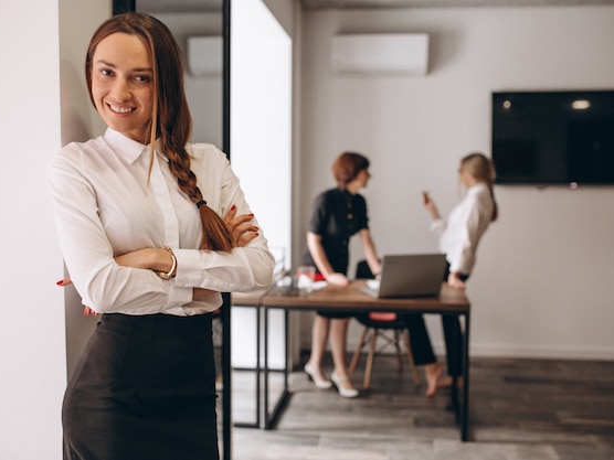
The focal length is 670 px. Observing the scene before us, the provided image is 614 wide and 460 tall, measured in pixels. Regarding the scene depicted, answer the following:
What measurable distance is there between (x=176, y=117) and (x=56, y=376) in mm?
656

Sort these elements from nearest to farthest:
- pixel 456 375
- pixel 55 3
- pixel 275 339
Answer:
pixel 55 3 → pixel 456 375 → pixel 275 339

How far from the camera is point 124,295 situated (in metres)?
1.36

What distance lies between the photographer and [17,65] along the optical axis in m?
1.49

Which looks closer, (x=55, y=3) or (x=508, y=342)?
(x=55, y=3)

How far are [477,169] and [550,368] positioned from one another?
5.87 feet

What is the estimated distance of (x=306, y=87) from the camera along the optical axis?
17.7 ft

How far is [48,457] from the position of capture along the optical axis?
156cm

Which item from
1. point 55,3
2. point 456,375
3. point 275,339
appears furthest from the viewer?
point 275,339

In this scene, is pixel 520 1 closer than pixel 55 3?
No

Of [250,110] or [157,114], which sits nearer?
[157,114]

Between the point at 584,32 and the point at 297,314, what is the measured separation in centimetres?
310

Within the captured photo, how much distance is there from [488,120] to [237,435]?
3.13 m

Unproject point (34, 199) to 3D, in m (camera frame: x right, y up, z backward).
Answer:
(-0.62, 0.07, -1.51)

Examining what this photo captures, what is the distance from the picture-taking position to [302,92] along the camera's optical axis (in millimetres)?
5399

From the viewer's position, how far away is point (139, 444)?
57.7 inches

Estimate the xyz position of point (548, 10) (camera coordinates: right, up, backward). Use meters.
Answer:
(1.85, 1.68, -5.19)

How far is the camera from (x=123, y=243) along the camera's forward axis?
1.44 meters

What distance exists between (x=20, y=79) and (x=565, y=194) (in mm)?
4601

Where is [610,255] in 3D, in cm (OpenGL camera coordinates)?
(235, -20, -527)

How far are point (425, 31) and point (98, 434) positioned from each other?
4518mm

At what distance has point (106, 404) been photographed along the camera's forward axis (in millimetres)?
1421

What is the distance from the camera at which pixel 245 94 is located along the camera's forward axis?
4980mm
